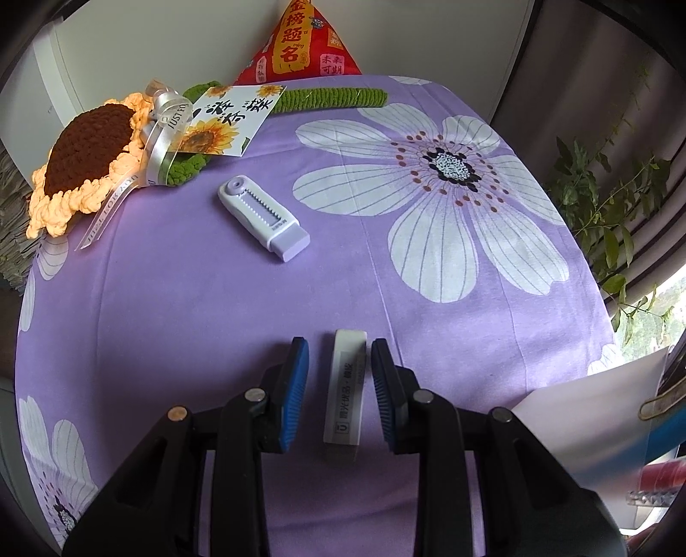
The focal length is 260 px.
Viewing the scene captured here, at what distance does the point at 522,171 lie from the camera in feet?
0.677

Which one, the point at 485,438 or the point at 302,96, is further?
the point at 302,96

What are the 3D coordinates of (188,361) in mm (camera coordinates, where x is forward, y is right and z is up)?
(118, -83, -44)

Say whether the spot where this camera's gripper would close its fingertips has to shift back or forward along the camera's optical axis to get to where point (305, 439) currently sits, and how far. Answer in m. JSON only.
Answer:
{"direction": "back", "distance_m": 0.024}

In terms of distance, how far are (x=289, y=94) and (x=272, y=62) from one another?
17.6 centimetres

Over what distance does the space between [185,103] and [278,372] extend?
0.214 m

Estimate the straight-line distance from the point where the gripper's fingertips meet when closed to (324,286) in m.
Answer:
0.035

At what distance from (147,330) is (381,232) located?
0.157 meters

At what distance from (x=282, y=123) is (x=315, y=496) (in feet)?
0.914

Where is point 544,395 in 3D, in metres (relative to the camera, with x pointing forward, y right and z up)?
(0.113, 0.121, -0.069)

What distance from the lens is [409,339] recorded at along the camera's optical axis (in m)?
0.131

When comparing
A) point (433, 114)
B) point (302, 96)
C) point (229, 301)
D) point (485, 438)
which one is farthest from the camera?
point (433, 114)

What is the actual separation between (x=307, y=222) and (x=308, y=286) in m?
0.045

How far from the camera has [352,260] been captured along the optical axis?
15.0cm

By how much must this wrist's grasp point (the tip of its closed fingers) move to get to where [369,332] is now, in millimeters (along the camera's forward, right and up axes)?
(2, 13, 8)

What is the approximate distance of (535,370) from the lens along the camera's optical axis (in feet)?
0.404

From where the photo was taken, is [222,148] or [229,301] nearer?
[229,301]

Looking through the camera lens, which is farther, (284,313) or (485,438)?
(284,313)

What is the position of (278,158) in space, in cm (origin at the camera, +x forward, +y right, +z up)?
(18.8, -5.2, 9.6)

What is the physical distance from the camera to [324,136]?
0.202m

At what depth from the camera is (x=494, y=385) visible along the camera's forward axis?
0.395 ft

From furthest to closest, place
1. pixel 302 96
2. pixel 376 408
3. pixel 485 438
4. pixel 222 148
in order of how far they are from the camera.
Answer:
pixel 302 96 > pixel 222 148 > pixel 376 408 > pixel 485 438

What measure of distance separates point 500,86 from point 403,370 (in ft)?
2.616

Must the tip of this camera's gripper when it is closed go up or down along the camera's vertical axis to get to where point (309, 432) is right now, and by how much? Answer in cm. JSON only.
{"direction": "down", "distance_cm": 3.6}

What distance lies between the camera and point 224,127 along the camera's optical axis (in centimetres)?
17.0

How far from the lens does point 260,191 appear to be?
15.3 cm

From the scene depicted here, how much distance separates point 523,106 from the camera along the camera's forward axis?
49.3cm
